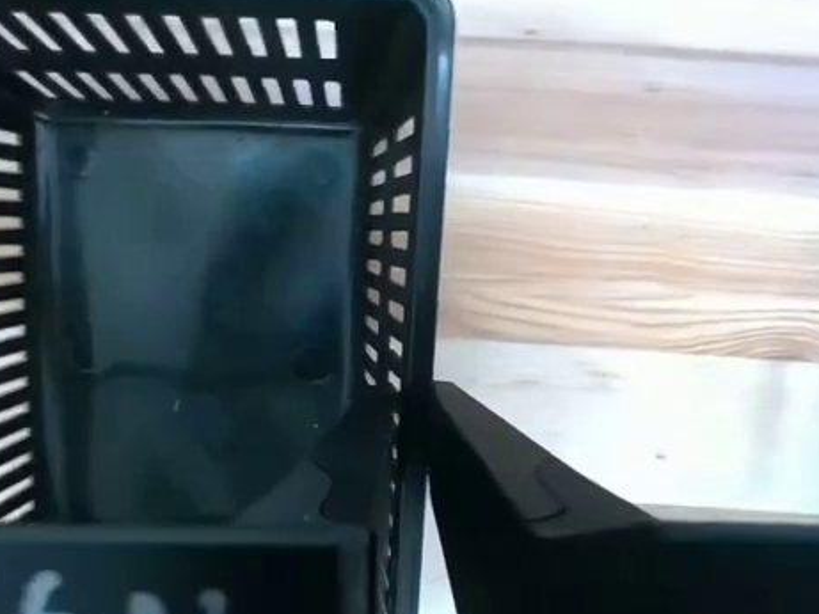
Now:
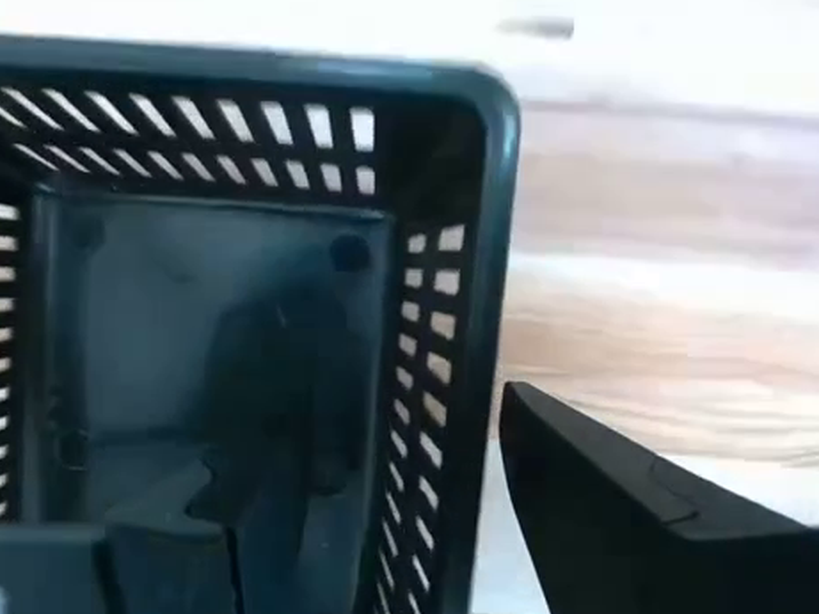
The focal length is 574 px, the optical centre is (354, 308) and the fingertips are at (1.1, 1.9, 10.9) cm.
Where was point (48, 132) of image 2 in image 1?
[48, 55]
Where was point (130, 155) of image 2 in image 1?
[122, 77]
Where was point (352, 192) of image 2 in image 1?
[322, 106]
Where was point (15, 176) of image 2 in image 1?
[17, 105]
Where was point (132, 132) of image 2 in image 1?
[124, 51]
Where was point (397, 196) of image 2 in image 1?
[361, 107]
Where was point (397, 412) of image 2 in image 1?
[367, 324]
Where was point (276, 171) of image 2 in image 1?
[253, 87]
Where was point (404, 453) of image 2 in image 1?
[375, 358]
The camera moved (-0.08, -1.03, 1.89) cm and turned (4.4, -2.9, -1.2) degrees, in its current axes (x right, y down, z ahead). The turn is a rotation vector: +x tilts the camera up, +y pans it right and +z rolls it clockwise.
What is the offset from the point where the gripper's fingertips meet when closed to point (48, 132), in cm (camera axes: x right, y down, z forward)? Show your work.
Same point in image 1: (48, 55)
Lens distortion: small
With the camera's turn undone = (48, 55) rotated by (-4.4, 2.9, 1.2) degrees = (97, 106)
Parallax in x = 97 - 48 = 49 px
Pixels from centre = 97 - 354 = -257 px
Depth = (focal length * move right - pixels from centre * move ahead) / parallax = (574 * (-0.08) - (-257) * 1.89) / 49 = (-45.92 - (-485.73)) / 49 = 439.81 / 49 = 9.0 cm
Right of the camera = (x - centre x) * depth / focal length = (48 - 354) * 9.0 / 574 = -4.8 cm
Down from the camera = (y - centre y) * depth / focal length = (132 - 308) * 9.0 / 574 = -2.8 cm
From the fingertips = (right, down, depth) - fingertips = (-4.8, -2.8, 9.0) - (1.1, 1.9, 10.9) = (-5.9, -4.7, -1.9) cm
If I closed now, would that point be between the fingertips? no
